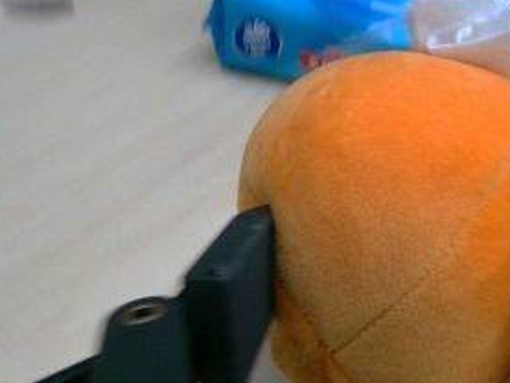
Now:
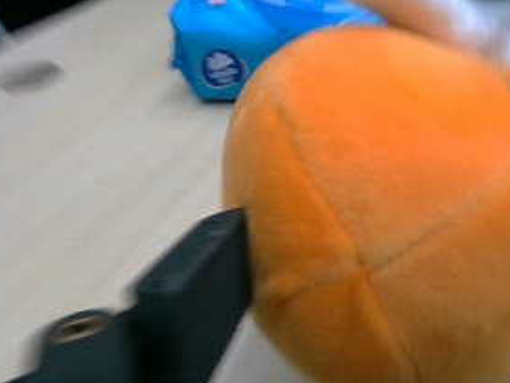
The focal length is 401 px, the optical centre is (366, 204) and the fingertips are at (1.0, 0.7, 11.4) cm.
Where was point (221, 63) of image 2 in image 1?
[257, 30]
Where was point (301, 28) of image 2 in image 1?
[348, 18]
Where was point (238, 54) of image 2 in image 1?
[277, 27]
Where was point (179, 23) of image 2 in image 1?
out of view
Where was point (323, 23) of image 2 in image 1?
[369, 18]
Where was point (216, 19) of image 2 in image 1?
out of view
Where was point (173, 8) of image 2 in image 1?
out of view
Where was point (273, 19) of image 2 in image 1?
[322, 2]
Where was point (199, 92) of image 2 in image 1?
[227, 59]
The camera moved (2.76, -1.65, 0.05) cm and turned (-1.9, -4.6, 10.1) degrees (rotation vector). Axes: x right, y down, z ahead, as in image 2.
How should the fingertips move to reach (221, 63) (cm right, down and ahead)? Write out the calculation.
Match in image 1: (257, 30)
Lens distortion: small
Without the rotation = (257, 30) rotated by (1.9, 4.6, -10.1) degrees = (260, 37)
Disparity in x = 260 - 221 = 39 px
Pixels from centre = 260 - 366 = -106 px
Depth = (focal length * move right - pixels from centre * move ahead) / disparity = (401 * 2.76 - (-106) * 0.05) / 39 = (1106.76 - (-5.3)) / 39 = 1112.06 / 39 = 28.5 cm
Right of the camera = (x - centre x) * depth / focal length = (221 - 366) * 28.5 / 401 = -10.3 cm
Down from the camera = (y - centre y) * depth / focal length = (63 - 204) * 28.5 / 401 = -10.0 cm
From the fingertips = (right, down, depth) - fingertips = (-10.3, -10.0, 28.5) - (1.0, 0.7, 11.4) = (-11.3, -10.7, 17.1) cm
Between the fingers? no
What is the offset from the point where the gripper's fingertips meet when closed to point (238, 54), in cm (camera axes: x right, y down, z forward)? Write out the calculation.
Match in image 1: (277, 27)
Lens distortion: small
Without the rotation = (277, 27) rotated by (1.9, 4.6, -10.1) degrees = (279, 30)
Disparity in x = 279 - 238 = 41 px
Pixels from centre = 279 - 366 = -87 px
Depth = (focal length * move right - pixels from centre * move ahead) / disparity = (401 * 2.76 - (-87) * 0.05) / 41 = (1106.76 - (-4.35)) / 41 = 1111.11 / 41 = 27.1 cm
Right of the camera = (x - centre x) * depth / focal length = (238 - 366) * 27.1 / 401 = -8.7 cm
Down from the camera = (y - centre y) * depth / focal length = (54 - 204) * 27.1 / 401 = -10.1 cm
From the fingertips = (right, down, depth) - fingertips = (-8.7, -10.1, 27.1) - (1.0, 0.7, 11.4) = (-9.7, -10.8, 15.7) cm
Between the fingers? no
